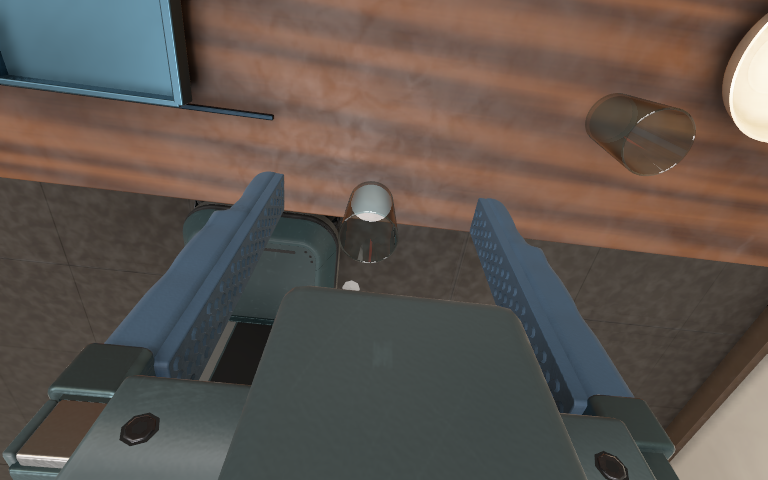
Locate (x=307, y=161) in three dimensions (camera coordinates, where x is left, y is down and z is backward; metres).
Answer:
(0.094, -0.096, -0.482)

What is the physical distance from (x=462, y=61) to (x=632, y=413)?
1.359ft

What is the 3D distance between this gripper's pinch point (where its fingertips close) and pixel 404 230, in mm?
1264

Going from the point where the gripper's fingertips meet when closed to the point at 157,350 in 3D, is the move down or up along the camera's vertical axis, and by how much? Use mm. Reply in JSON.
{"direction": "down", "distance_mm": 37}

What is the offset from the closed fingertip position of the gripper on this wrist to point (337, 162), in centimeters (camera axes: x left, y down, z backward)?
(5.6, -8.0, -31.5)

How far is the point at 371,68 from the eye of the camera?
427 mm

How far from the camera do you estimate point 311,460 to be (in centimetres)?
3.2

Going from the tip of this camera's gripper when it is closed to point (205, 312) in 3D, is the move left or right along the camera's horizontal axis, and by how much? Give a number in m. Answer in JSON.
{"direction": "left", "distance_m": 0.040}

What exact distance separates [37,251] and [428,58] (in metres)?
1.748

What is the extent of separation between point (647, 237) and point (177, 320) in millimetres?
603

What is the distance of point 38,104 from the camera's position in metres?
0.450

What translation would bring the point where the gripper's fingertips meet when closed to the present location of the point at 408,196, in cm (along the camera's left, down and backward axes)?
(-3.3, -4.0, -33.7)

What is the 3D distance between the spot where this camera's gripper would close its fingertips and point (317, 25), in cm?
32.2

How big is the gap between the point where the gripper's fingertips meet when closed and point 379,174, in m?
0.329

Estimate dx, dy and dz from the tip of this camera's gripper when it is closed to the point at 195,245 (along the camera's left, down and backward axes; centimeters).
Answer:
(5.1, 1.7, 5.9)

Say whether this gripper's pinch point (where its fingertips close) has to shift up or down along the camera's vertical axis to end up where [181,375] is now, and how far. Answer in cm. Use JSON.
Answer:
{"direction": "down", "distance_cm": 4.3}

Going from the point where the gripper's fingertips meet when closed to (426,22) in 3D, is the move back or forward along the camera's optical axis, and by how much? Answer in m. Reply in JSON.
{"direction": "forward", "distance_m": 0.236}

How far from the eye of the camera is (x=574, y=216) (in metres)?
0.518

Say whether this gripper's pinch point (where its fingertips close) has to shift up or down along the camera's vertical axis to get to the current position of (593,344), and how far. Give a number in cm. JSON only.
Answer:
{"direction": "down", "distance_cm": 4.1}

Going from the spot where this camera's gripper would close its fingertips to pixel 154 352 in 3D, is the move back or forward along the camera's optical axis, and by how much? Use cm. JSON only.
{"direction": "back", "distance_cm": 9.1}
